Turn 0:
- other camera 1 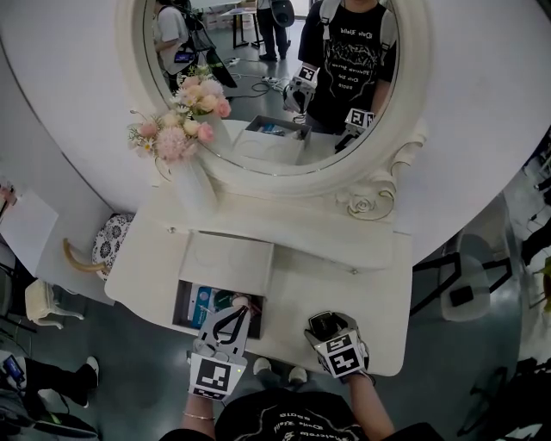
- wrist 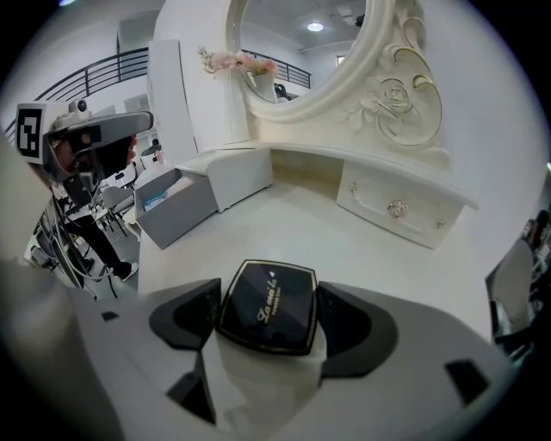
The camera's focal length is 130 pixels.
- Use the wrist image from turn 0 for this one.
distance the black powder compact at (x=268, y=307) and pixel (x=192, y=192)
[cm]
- approximately 17.0 cm
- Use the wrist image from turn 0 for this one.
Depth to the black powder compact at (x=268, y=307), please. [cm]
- approximately 9.1 cm
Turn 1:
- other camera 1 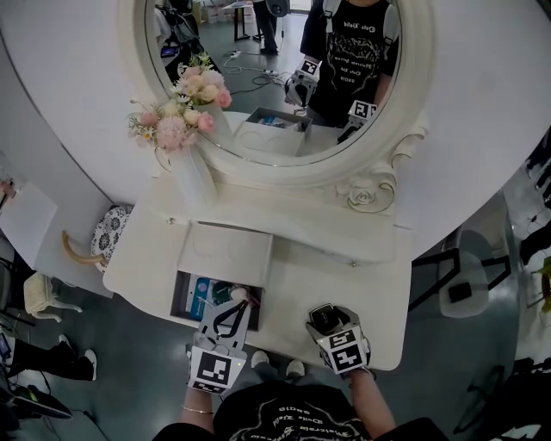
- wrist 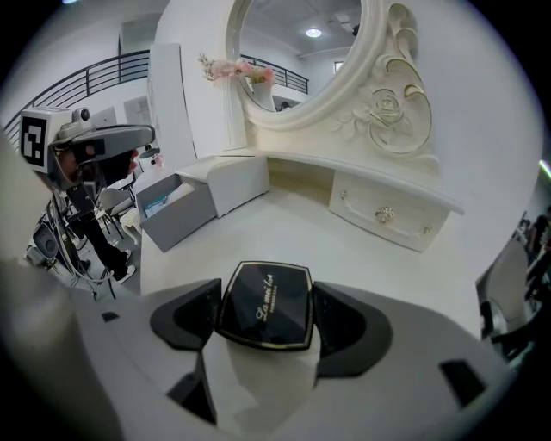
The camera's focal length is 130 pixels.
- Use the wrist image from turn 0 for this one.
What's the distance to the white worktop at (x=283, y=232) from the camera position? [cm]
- approximately 16.5 cm
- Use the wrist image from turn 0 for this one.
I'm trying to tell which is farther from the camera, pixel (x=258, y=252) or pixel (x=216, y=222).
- pixel (x=216, y=222)
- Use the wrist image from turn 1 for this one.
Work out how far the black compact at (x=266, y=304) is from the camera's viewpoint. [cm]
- approximately 9.3 cm
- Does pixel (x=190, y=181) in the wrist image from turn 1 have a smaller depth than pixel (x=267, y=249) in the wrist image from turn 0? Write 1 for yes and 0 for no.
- 0
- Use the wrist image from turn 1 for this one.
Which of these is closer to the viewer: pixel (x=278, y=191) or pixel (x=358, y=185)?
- pixel (x=358, y=185)
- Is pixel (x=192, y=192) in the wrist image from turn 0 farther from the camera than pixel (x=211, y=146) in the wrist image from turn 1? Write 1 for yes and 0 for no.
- 0
